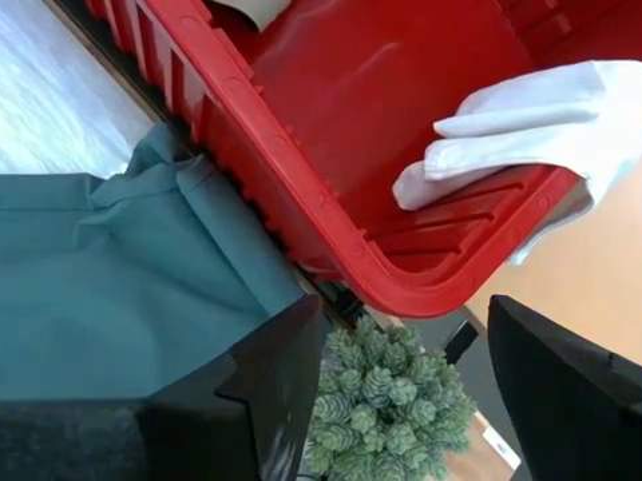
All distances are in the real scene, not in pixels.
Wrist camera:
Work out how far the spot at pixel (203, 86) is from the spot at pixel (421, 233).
Approximately 7.1in
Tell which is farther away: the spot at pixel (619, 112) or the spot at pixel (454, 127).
The spot at pixel (454, 127)
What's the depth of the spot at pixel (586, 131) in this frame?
Approximately 10.6in
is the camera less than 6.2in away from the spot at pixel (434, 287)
No
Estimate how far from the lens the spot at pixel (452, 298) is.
Approximately 9.1in
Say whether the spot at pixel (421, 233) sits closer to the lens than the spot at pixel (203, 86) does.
No
